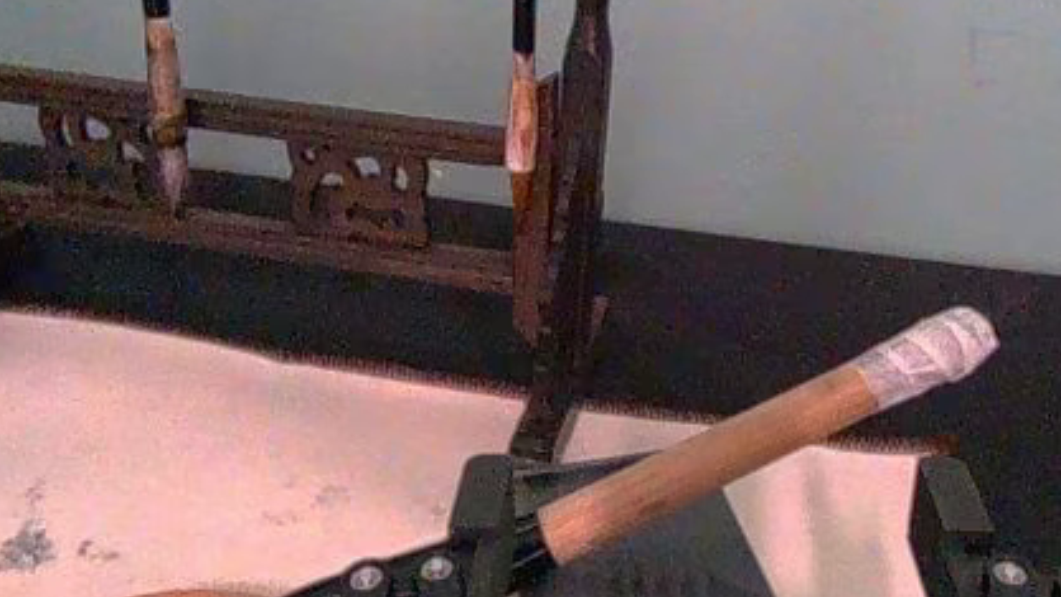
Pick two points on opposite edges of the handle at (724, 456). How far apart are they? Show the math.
Actual span ≈ 11.4 cm
Edge pixels: (546, 544), (991, 326)
Span in pixels = sqrt((991 - 546)^2 + (544 - 326)^2) = 496 px
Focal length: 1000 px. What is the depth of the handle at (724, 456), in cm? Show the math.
Distance from the camera = focal length * actual span / span in pixels = 1000 * 11.4 / 496 = 23.0 cm
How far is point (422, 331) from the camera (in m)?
0.399
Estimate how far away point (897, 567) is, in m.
0.304
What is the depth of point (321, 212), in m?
0.346
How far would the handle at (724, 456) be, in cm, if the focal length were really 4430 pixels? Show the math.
Distance from the camera = focal length * actual span / span in pixels = 4430 * 11.4 / 496 = 101.8 cm
